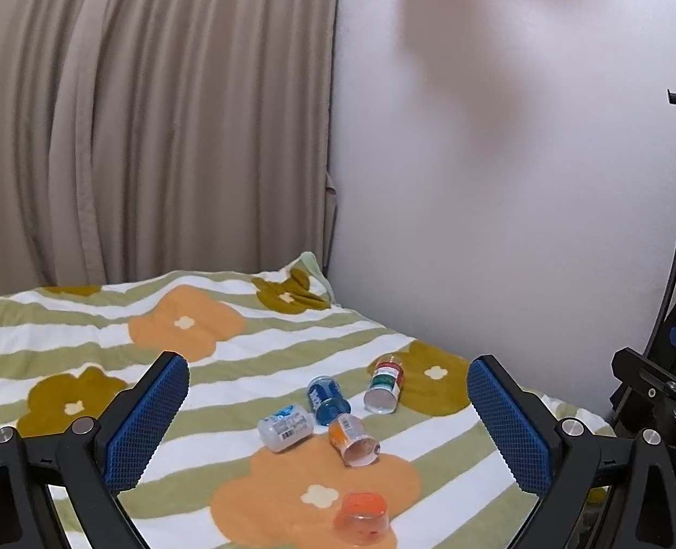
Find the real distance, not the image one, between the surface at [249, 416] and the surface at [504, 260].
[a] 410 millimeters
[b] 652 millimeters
b
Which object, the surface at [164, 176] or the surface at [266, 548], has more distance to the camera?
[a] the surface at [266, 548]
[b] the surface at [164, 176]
b
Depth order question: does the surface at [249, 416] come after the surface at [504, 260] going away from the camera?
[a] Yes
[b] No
b
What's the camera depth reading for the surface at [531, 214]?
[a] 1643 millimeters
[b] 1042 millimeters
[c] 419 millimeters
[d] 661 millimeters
d
